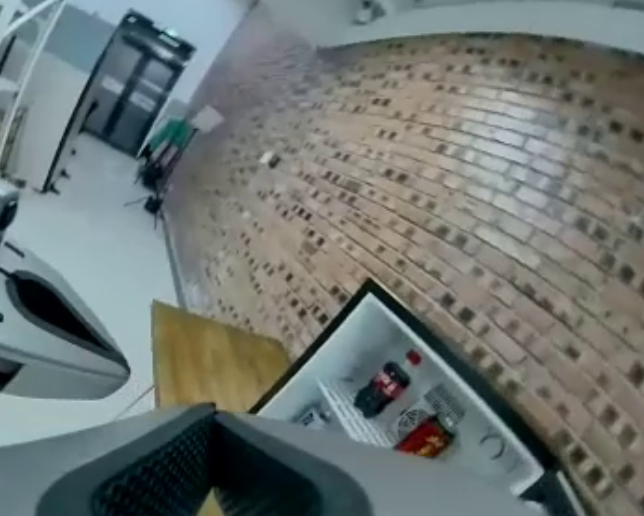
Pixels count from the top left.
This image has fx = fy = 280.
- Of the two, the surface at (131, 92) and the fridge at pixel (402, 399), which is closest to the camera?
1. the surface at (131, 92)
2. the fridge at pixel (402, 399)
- 2. the fridge at pixel (402, 399)
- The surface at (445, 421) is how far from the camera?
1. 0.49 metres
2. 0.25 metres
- 1. 0.49 metres
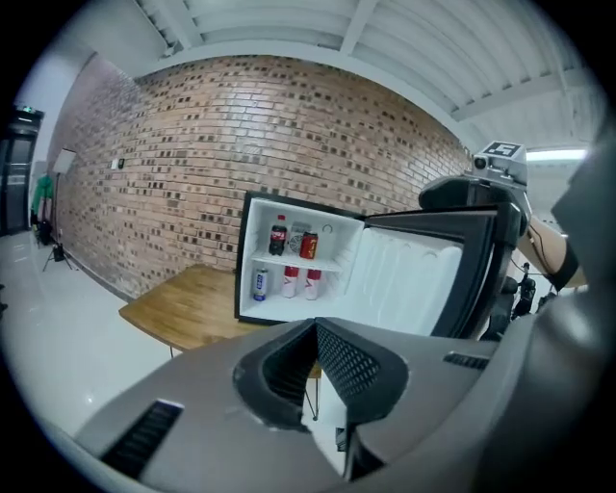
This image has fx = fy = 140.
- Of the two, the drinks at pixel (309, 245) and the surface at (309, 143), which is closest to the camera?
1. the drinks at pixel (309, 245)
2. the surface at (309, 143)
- 1. the drinks at pixel (309, 245)
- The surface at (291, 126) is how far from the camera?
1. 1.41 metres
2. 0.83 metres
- 2. 0.83 metres
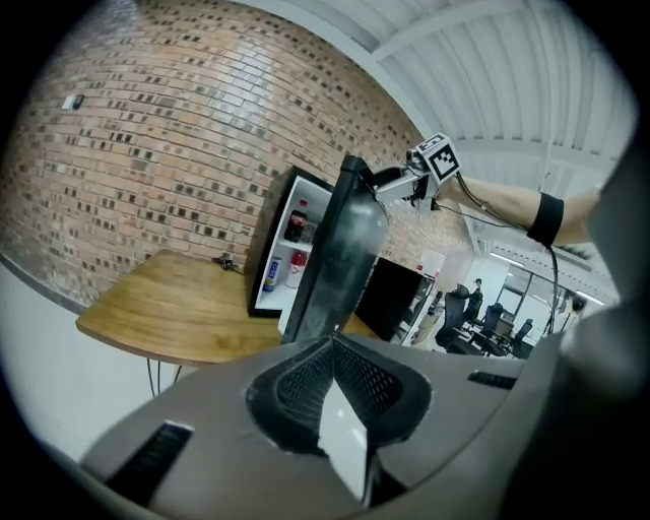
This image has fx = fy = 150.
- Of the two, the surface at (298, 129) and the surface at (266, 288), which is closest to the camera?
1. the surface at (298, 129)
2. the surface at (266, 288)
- 2. the surface at (266, 288)
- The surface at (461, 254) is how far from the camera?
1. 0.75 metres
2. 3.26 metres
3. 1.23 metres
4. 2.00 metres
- 2. 3.26 metres
